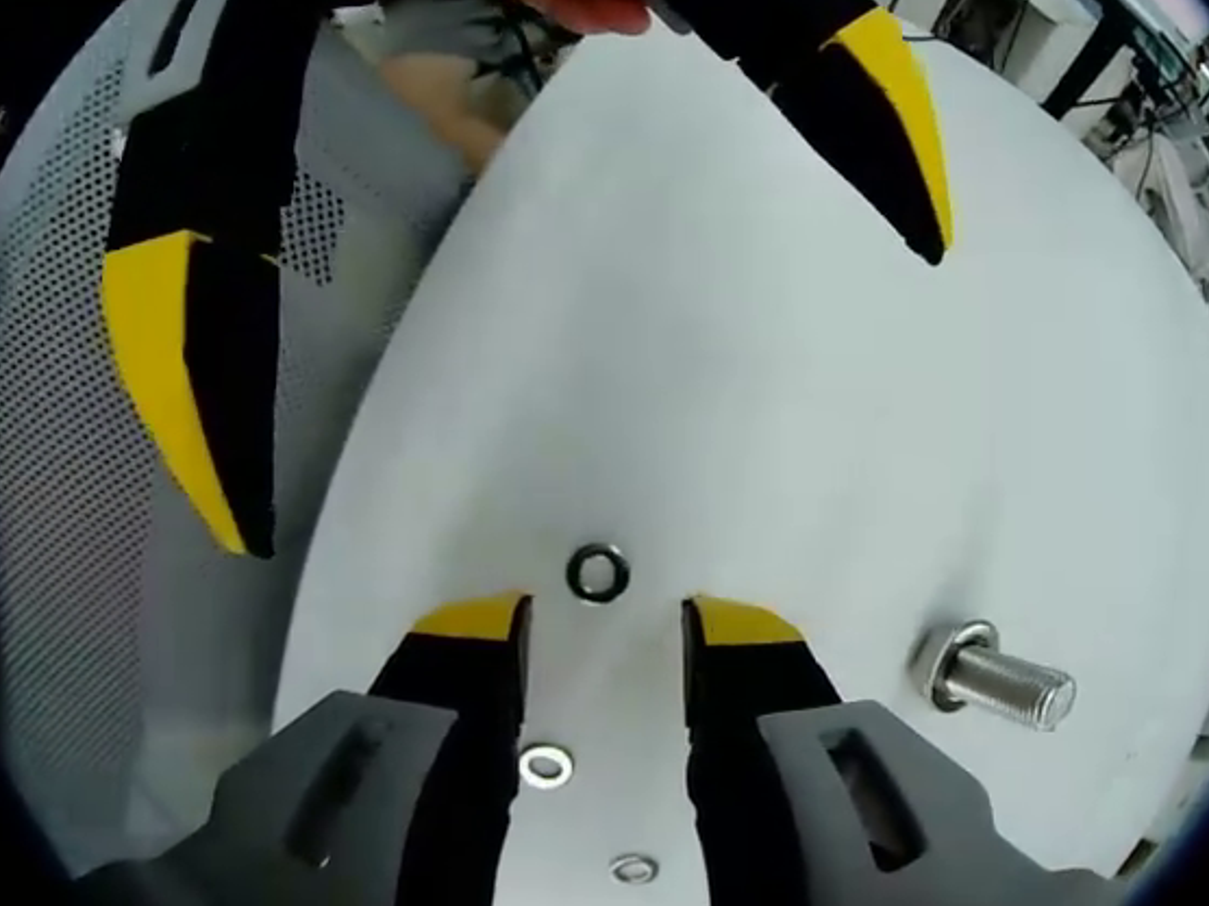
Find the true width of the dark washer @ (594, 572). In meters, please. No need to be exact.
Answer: It's about 0.02 meters across.
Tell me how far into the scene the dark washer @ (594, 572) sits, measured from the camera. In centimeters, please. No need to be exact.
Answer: The camera is 14 centimeters from the dark washer @ (594, 572).
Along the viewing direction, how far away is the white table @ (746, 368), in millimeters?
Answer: Depth: 149 millimeters.
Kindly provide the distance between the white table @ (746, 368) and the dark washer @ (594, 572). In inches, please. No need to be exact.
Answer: Somewhere around 3 inches.
